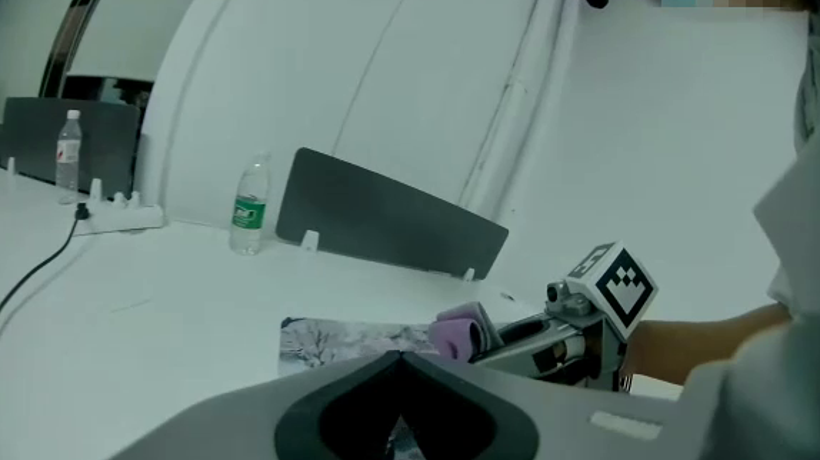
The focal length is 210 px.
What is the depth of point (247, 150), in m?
0.495
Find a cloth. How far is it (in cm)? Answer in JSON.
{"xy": [456, 330], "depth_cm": 18.3}
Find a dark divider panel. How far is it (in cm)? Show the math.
Pixel: (396, 217)
Edge pixels: (380, 262), (404, 184)
Span in the image = sqrt((404 - 380)**2 + (262 - 184)**2) = 82 px
Actual span ~ 24.2 cm
Distance from the camera = focal length * actual span / span in the image = 210 * 24.2 / 82 = 62.0 cm
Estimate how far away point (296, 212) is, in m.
0.510
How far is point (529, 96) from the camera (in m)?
0.750
